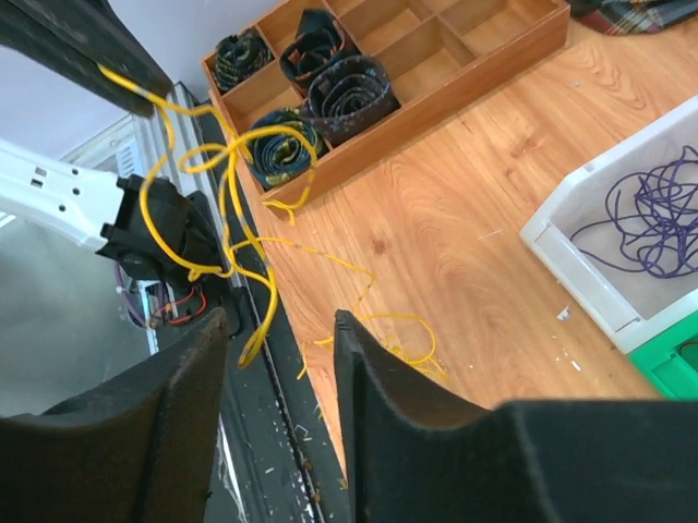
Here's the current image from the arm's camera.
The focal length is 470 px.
Which is the more faraway one, the point at x=118, y=209 or the point at x=274, y=118? Answer in a sentence.
Answer:
Of the point at x=118, y=209 and the point at x=274, y=118, the more remote from the camera is the point at x=274, y=118.
How far into the scene is the point at x=0, y=306, counting from the camera? Measure in centimetres. Tell me briefly.
Answer:
The point at x=0, y=306 is at a depth of 61.9 centimeters.
Tell me how far it is between the point at x=274, y=118 and the point at x=265, y=82. Measure in centimetres. Answer in a sentence.
Answer:
In the real scene, the point at x=274, y=118 and the point at x=265, y=82 are separated by 7.7 centimeters, point to point.
